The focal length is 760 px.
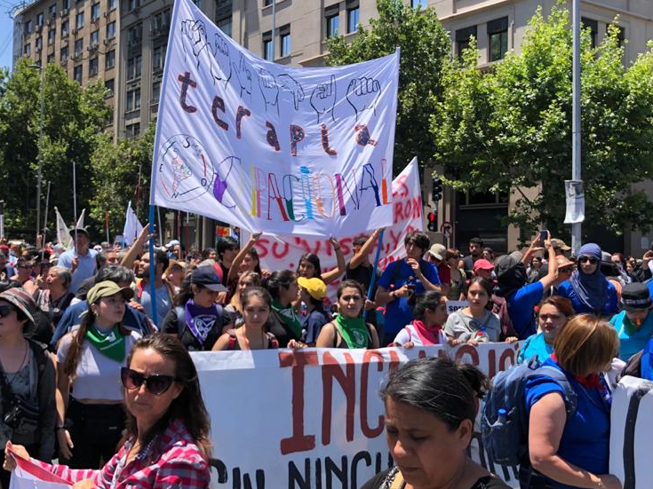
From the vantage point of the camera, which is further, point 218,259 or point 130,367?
point 218,259

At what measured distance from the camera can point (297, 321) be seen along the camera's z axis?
6.00 metres

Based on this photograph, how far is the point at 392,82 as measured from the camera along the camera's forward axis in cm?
769

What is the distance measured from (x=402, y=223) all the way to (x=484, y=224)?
72.2 feet

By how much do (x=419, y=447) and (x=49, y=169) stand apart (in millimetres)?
47786

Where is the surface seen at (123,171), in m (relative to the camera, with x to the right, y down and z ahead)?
(-11.82, -4.26, 44.14)

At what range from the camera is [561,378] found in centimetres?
336

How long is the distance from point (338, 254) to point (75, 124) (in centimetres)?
4383

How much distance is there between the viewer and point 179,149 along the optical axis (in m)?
5.97

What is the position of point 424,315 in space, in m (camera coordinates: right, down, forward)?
(0.76, 0.55, 5.92)

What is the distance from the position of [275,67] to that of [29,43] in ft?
255

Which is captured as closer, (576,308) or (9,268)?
(576,308)

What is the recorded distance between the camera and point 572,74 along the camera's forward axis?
21.6 m

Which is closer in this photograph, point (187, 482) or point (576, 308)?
point (187, 482)

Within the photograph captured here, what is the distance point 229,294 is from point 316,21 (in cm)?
3064

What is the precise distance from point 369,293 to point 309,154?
1552 millimetres

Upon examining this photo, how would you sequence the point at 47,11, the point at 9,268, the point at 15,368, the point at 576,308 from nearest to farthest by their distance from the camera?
the point at 15,368, the point at 576,308, the point at 9,268, the point at 47,11

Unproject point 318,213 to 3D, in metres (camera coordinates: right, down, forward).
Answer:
(-0.07, -0.28, 6.89)

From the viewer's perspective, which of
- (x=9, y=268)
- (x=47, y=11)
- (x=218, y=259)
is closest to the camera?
(x=218, y=259)

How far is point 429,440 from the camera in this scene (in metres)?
1.96

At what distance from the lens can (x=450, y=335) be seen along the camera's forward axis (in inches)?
244

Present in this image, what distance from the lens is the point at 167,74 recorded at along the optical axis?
6.06 metres

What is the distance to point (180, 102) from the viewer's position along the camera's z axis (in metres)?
6.09
